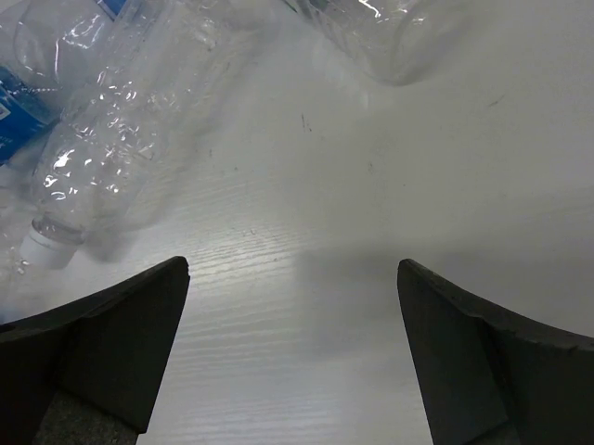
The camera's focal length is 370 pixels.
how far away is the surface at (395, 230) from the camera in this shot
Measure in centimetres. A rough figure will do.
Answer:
~23 centimetres
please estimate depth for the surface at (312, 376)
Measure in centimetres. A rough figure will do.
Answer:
~23 centimetres
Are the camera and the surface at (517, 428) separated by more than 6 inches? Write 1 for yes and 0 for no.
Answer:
0
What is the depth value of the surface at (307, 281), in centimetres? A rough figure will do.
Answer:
~24 centimetres
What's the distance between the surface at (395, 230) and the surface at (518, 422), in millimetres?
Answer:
~168 millimetres
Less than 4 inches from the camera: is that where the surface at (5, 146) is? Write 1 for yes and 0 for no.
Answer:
0
